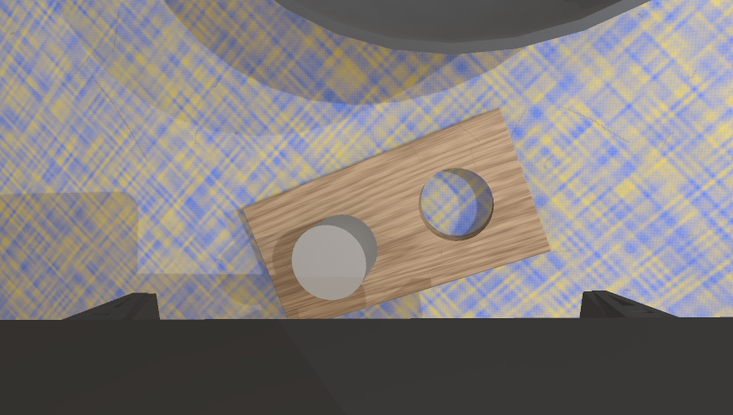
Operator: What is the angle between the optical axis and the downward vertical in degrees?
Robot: 16
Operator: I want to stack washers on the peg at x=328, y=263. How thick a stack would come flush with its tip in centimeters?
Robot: 2.1
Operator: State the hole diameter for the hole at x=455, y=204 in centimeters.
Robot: 2.8
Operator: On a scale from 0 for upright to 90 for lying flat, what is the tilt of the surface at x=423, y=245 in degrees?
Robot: 90
